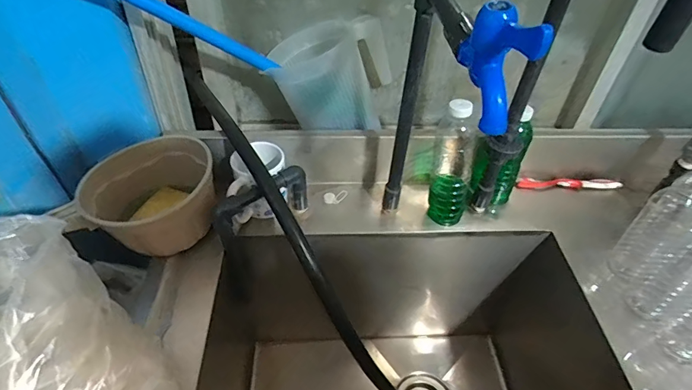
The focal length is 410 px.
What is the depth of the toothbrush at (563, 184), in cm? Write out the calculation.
Opposite edges: (516, 183), (622, 183)
True size across the view ≈ 19.0 cm
Size in the image = 622 - 516 = 106 px
Distance = focal length · true size / size in the image = 410 · 19.0 / 106 = 73.5 cm
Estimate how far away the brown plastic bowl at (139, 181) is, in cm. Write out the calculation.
Opposite edges: (74, 197), (216, 197)
True size across the view ≈ 20.8 cm
Size in the image = 216 - 74 = 142 px
Distance = focal length · true size / size in the image = 410 · 20.8 / 142 = 60.1 cm
